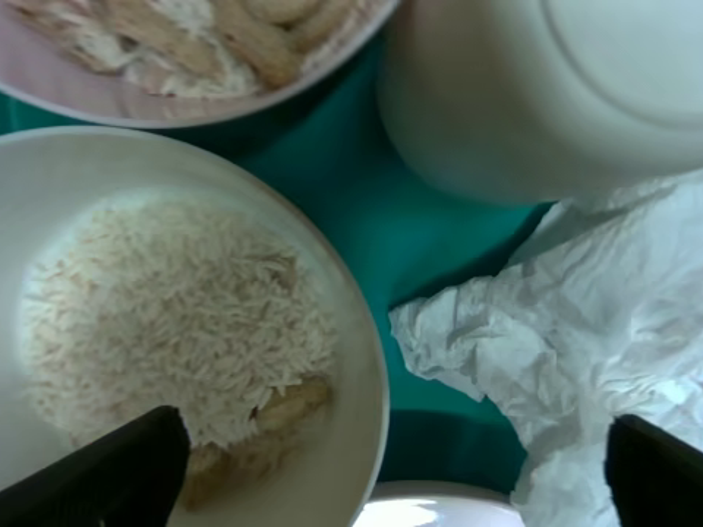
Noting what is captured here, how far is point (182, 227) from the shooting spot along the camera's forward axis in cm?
14.1

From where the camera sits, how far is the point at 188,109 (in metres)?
0.126

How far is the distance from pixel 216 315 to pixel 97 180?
4.7 centimetres

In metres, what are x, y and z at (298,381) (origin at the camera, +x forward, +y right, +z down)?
(0.145, -0.016, 0.035)

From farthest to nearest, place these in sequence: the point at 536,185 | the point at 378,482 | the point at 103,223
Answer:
the point at 378,482, the point at 103,223, the point at 536,185

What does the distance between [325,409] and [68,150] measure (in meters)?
0.094

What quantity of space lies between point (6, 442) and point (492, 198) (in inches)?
5.82

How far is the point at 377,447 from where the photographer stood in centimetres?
10.8

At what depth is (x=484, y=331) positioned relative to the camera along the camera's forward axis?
0.125m

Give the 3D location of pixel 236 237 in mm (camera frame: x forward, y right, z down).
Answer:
(142, -33, -7)

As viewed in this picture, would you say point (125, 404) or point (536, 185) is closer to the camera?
point (536, 185)

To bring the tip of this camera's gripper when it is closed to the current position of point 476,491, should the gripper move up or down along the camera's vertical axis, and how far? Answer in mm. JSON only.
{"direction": "down", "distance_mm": 41}

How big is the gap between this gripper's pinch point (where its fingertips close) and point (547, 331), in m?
0.052

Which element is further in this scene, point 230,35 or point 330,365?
point 330,365

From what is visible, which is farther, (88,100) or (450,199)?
(450,199)

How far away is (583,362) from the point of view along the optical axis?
0.121 metres

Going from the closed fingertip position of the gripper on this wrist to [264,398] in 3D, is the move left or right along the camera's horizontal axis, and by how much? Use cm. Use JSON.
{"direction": "left", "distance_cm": 3.4}

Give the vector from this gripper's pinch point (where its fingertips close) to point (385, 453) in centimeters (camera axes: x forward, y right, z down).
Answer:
(6.5, 0.3, 3.0)

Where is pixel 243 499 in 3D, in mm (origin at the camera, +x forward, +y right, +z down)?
(145, -32, 71)

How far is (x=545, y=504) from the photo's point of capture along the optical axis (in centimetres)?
12.8

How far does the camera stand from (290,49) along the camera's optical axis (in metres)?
0.114

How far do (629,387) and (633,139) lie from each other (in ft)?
0.293

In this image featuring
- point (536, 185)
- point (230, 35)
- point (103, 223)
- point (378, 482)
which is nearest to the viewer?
point (536, 185)

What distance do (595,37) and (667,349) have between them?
95mm

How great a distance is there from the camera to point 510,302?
0.121 meters

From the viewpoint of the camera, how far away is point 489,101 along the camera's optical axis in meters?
0.074

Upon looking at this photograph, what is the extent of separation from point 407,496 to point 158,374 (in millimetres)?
85
